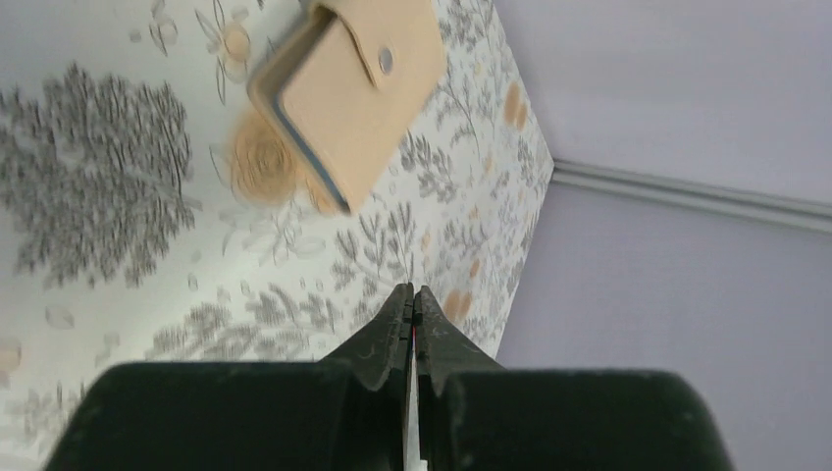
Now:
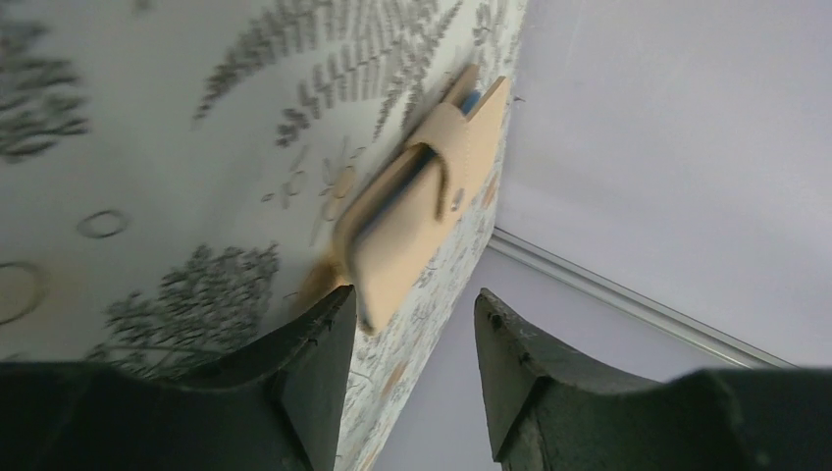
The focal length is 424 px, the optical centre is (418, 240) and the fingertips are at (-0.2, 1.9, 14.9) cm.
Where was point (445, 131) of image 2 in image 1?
out of view
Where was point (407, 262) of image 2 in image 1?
[363, 137]
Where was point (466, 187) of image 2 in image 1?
[392, 47]
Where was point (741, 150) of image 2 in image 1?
out of view
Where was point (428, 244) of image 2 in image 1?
[379, 117]
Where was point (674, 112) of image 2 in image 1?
out of view
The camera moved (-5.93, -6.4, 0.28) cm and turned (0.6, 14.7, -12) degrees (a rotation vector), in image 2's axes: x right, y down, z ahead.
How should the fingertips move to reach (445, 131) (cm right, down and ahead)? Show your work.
Same point in image 1: out of view, so can't triangulate
Estimated depth ≈ 14.6 cm
Right of the camera = (x − centre x) × depth / focal length = (445 − 418) × 14.6 / 424 = 0.9 cm
Down from the camera = (y − centre y) × depth / focal length = (131 − 240) × 14.6 / 424 = -3.8 cm
Offset = (right, down, depth) − fingertips = (0.9, -3.8, 14.6) − (-0.2, 1.9, 14.9) = (1.1, -5.7, -0.3) cm
Would closing now pinch that exact spot? no
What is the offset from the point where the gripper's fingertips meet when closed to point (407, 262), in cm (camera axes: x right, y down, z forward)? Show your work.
Same point in image 1: (363, 137)
Lens distortion: small
With the camera's turn undone = (363, 137) rotated by (-0.6, -14.7, 12) degrees = (272, 114)
Disparity in y = 114 − 262 = -148 px
Pixels from centre = 114 − 240 = -126 px
Depth = (focal length × move down − pixels from centre × move ahead) / disparity = (424 × (-6.4) − (-126) × 0.28) / (-148) = (-2713.6 − (-35.28)) / (-148) = -2678.32 / (-148) = 18.1 cm
Right of the camera = (x − centre x) × depth / focal length = (407 − 418) × 18.1 / 424 = -0.5 cm
Down from the camera = (y − centre y) × depth / focal length = (262 − 240) × 18.1 / 424 = 0.9 cm
Offset = (right, down, depth) − fingertips = (-0.5, 0.9, 18.1) − (-0.2, 1.9, 14.9) = (-0.3, -1.0, 3.2) cm
Would closing now pinch that exact spot? no
